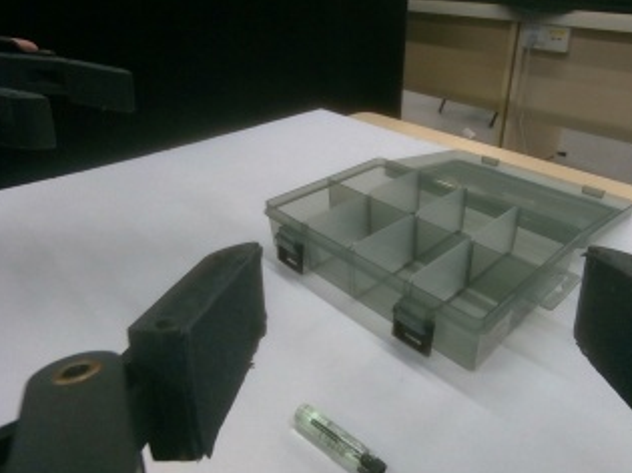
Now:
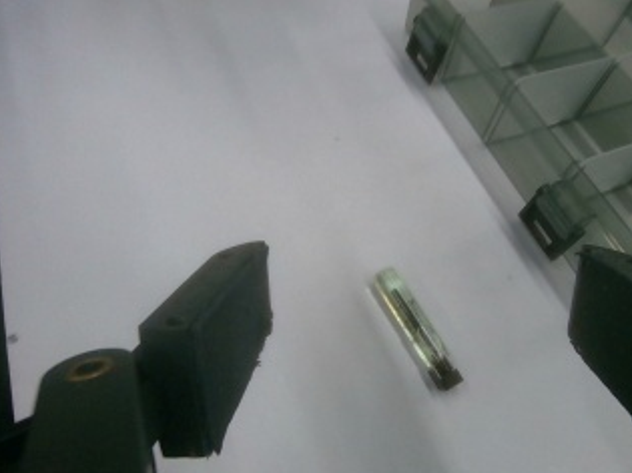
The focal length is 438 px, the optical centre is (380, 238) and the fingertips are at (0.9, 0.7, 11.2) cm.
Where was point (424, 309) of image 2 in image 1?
[340, 425]
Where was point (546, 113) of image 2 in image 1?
[389, 263]
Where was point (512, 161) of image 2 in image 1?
[376, 301]
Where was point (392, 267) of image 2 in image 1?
[306, 404]
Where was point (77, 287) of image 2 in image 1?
out of view
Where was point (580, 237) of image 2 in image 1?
[434, 328]
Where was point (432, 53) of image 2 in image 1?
[294, 252]
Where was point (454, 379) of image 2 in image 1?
[379, 467]
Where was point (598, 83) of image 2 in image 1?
[414, 232]
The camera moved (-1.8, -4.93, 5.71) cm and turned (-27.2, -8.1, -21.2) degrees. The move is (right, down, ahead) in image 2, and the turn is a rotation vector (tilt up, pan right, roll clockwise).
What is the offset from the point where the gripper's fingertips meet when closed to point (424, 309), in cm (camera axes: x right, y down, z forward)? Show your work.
In image 1: (340, 425)
Lens distortion: small
With the camera's turn undone = (340, 425) rotated by (27.2, 8.1, 21.2) degrees = (380, 197)
Parallax in y = 197 - 309 = -112 px
Pixels from centre = 197 - 238 = -41 px
Depth = (focal length * move down - pixels from centre * move ahead) / parallax = (438 * (-4.93) - (-41) * 5.71) / (-112) = (-2159.34 - (-234.11)) / (-112) = -1925.23 / (-112) = 17.2 cm
Right of the camera = (x - centre x) * depth / focal length = (424 - 380) * 17.2 / 438 = 1.7 cm
Down from the camera = (y - centre y) * depth / focal length = (309 - 238) * 17.2 / 438 = 2.8 cm
Offset = (right, down, depth) - fingertips = (1.7, 2.8, 17.2) - (0.9, 0.7, 11.2) = (0.8, 2.1, 6.0) cm
Between the fingers? no
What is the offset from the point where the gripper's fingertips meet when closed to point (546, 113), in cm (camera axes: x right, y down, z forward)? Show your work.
In image 1: (389, 263)
Lens distortion: small
With the camera's turn undone = (389, 263) rotated by (27.2, 8.1, 21.2) degrees = (486, 62)
Parallax in x = 486 - 546 = -60 px
Pixels from centre = 486 - 380 = 106 px
Depth = (focal length * move right - pixels from centre * move ahead) / parallax = (438 * (-1.8) - 106 * 5.71) / (-60) = (-788.4 - 605.26) / (-60) = -1393.66 / (-60) = 23.2 cm
Right of the camera = (x - centre x) * depth / focal length = (546 - 380) * 23.2 / 438 = 8.8 cm
Down from the camera = (y - centre y) * depth / focal length = (113 - 238) * 23.2 / 438 = -6.6 cm
Offset = (right, down, depth) - fingertips = (8.8, -6.6, 23.2) - (0.9, 0.7, 11.2) = (7.9, -7.3, 12.0) cm
Between the fingers? no
